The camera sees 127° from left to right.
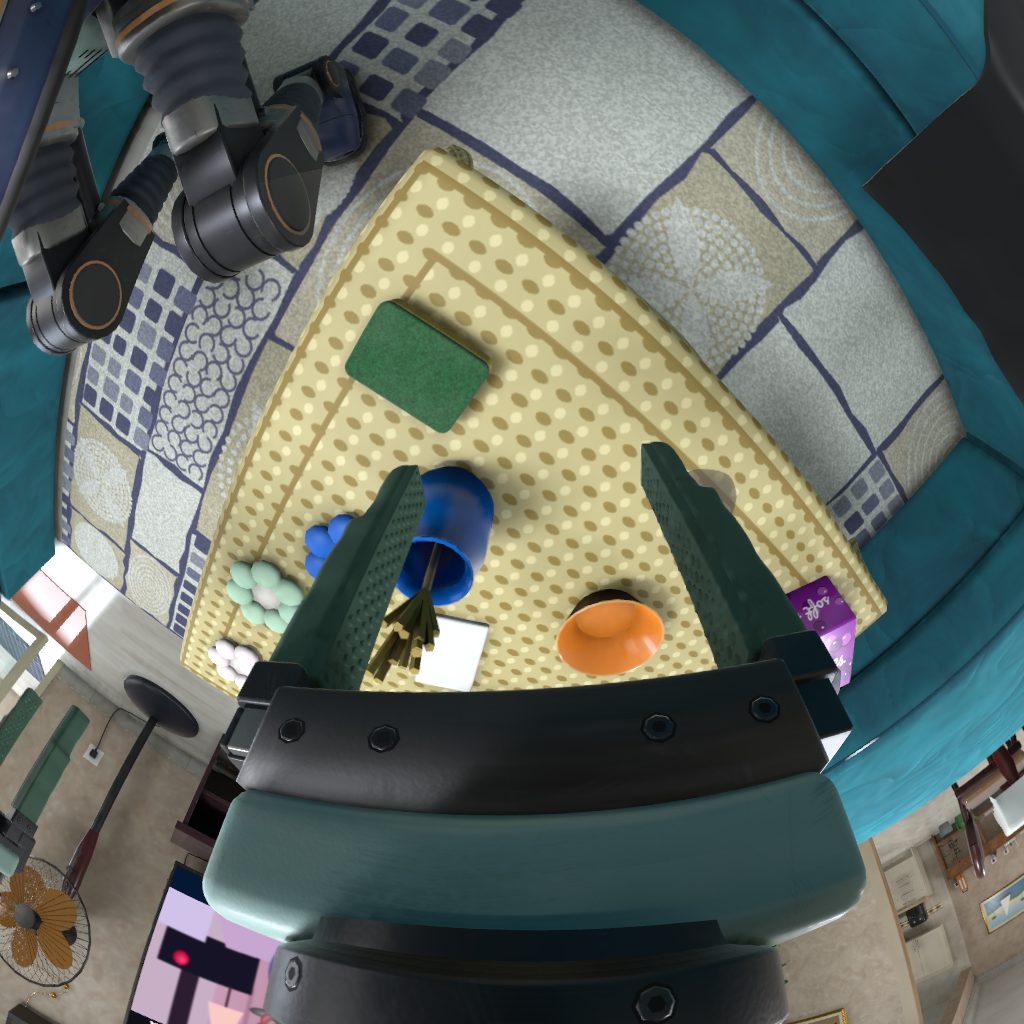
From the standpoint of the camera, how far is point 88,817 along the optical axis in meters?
1.073

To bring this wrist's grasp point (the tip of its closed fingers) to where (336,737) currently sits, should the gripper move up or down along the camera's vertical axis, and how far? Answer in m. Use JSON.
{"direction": "down", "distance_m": 0.046}

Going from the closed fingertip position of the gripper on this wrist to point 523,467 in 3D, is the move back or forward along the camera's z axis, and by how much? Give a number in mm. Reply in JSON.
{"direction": "forward", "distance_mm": 219}

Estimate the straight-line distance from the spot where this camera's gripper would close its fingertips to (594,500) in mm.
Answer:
242

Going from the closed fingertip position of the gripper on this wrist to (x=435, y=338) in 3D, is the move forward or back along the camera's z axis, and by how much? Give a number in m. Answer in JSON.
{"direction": "forward", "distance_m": 0.137}

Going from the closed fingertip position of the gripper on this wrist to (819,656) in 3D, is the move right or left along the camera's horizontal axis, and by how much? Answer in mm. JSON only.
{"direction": "right", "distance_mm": 48}

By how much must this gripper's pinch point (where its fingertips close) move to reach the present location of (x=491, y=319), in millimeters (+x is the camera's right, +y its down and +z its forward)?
(-22, -130, 158)

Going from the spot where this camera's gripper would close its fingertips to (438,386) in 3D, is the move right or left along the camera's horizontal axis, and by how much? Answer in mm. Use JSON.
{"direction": "left", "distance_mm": 60}

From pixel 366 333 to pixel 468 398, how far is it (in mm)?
89

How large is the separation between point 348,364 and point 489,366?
0.344 ft

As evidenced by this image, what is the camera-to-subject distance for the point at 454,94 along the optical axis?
517mm

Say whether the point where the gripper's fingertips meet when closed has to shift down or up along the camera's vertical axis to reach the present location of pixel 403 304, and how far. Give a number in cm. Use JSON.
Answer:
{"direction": "up", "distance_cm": 13.7}

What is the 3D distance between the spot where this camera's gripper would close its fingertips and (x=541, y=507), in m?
0.239

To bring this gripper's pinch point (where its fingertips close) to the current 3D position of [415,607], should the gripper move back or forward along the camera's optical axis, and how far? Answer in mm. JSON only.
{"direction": "forward", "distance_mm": 90}

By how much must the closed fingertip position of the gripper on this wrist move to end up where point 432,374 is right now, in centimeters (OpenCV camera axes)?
(-6.4, -8.5, 15.0)

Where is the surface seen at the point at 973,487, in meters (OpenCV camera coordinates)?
(1.037, -0.055, 0.663)

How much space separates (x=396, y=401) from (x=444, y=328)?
65 millimetres

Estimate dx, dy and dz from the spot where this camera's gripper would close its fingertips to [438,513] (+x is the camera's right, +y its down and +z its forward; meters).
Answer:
(-0.057, 0.015, 0.146)

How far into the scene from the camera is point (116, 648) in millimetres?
1277

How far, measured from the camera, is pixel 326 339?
13.13 inches
